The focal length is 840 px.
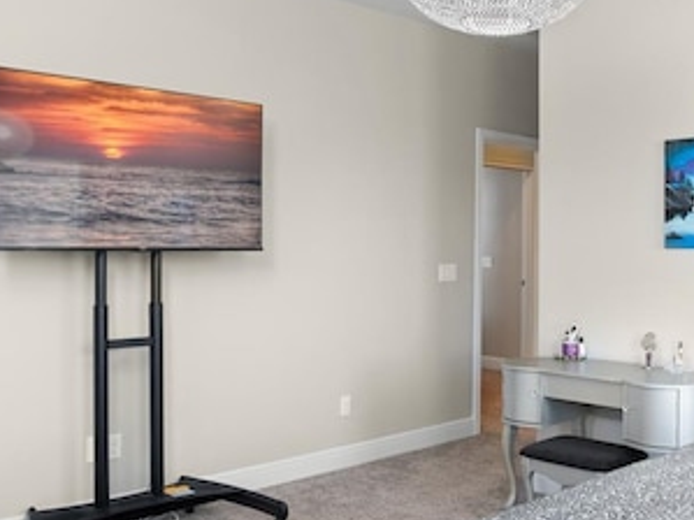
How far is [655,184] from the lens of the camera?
397 centimetres

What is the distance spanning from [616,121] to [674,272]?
2.71 feet

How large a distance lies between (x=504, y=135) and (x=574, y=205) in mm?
1643

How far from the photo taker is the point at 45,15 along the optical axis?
3.85m

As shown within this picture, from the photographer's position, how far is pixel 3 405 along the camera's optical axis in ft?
12.4

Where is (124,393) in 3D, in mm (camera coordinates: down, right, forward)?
(635, -1050, 4113)

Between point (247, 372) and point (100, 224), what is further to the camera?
point (247, 372)

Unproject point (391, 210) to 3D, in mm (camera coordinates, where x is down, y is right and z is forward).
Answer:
(-309, 280, 5169)

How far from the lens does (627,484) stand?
1.91m

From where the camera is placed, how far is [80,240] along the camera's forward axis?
11.7ft

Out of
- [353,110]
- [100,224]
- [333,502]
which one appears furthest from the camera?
[353,110]

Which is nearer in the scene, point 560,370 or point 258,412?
point 560,370

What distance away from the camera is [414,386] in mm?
5320

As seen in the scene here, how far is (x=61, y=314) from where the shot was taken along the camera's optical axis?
12.9ft

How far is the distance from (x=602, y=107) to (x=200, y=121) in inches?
78.9

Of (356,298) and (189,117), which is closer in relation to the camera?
(189,117)

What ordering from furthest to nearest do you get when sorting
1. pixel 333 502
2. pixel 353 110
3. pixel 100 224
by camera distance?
pixel 353 110 > pixel 333 502 > pixel 100 224

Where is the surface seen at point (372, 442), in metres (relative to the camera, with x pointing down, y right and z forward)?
(1.10, 0.16, 5.07)

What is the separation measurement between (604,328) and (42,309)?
8.78ft

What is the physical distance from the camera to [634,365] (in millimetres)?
3992

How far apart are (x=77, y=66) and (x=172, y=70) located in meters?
0.48

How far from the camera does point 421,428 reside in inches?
210

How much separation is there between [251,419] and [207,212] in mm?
1257
